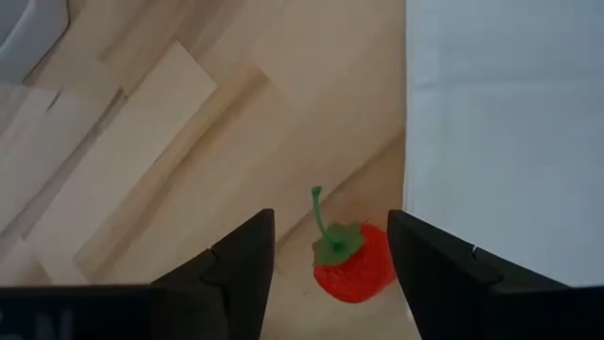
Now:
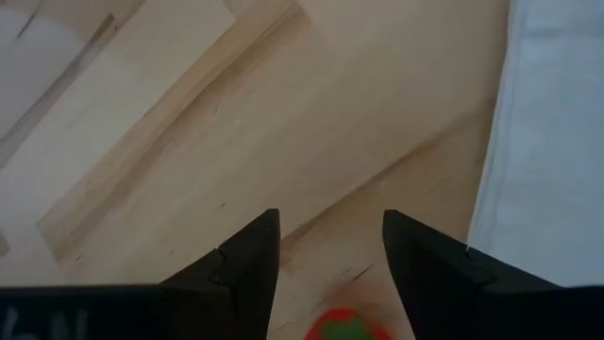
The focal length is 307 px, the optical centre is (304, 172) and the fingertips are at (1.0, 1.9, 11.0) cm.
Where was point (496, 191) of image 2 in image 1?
[414, 201]
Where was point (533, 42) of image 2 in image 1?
[421, 93]
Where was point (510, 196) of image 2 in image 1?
[425, 206]
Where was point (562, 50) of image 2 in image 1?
[442, 97]
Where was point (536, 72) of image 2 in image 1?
[426, 113]
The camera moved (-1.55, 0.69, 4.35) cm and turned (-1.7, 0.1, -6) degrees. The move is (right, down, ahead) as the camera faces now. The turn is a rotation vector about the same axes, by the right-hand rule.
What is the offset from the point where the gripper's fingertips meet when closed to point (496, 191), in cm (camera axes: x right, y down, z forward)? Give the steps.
Same point in image 1: (414, 201)
Lens distortion: small
Without the rotation = (414, 201) rotated by (1.7, -0.1, 6) degrees = (410, 203)
Disparity in x = 410 − 496 = -86 px
Pixels from centre = 410 − 304 = 106 px
Depth = (focal length × move right − pixels from centre × move ahead) / disparity = (307 × (-1.55) − 106 × 4.35) / (-86) = (-475.85 − 461.1) / (-86) = -936.95 / (-86) = 10.9 cm
Right of the camera = (x − centre x) × depth / focal length = (496 − 304) × 10.9 / 307 = 6.8 cm
Down from the camera = (y − centre y) × depth / focal length = (191 − 172) × 10.9 / 307 = 0.7 cm
From the fingertips = (right, down, depth) − fingertips = (6.8, 0.7, 10.9) − (1.0, 1.9, 11.0) = (5.8, -1.2, -0.1) cm
Between the fingers? no
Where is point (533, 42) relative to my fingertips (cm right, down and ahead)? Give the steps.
Same point in image 1: (421, 93)
Lens distortion: small
Without the rotation = (421, 93) rotated by (1.7, -0.1, 6) degrees = (429, 96)
Disparity in x = 429 − 533 = -104 px
Pixels from centre = 429 − 304 = 125 px
Depth = (focal length × move right − pixels from centre × move ahead) / disparity = (307 × (-1.55) − 125 × 4.35) / (-104) = (-475.85 − 543.75) / (-104) = -1019.6 / (-104) = 9.8 cm
Right of the camera = (x − centre x) × depth / focal length = (533 − 304) × 9.8 / 307 = 7.3 cm
Down from the camera = (y − centre y) × depth / focal length = (42 − 172) × 9.8 / 307 = -4.1 cm
From the fingertips = (right, down, depth) − fingertips = (7.3, -4.1, 9.8) − (1.0, 1.9, 11.0) = (6.3, -6.0, -1.2) cm
Between the fingers? no
